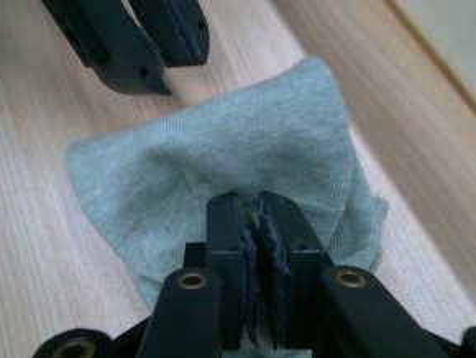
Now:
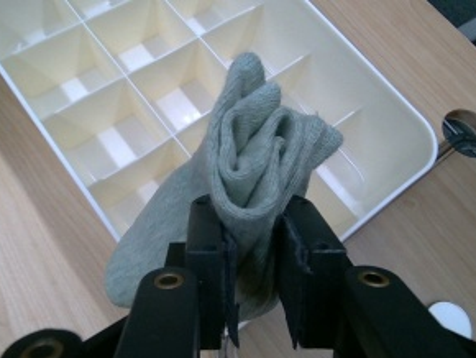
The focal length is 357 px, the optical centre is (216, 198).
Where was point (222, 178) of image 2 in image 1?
moved
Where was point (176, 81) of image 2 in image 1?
out of view
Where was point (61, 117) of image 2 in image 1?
out of view
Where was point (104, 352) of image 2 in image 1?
on the gripper
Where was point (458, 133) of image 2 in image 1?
out of view
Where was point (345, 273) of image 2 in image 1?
on the gripper
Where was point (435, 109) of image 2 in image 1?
out of view
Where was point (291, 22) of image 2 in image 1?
out of view
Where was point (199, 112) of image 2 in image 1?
out of view
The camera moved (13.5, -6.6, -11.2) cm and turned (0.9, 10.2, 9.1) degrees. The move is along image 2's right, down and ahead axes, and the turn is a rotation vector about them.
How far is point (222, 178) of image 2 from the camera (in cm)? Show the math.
Match in image 1: it moved, so can't triangulate
Depth ≈ 8.6 cm
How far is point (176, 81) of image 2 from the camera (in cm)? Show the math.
Match in image 1: out of view, so can't triangulate
Depth ≈ 29.1 cm
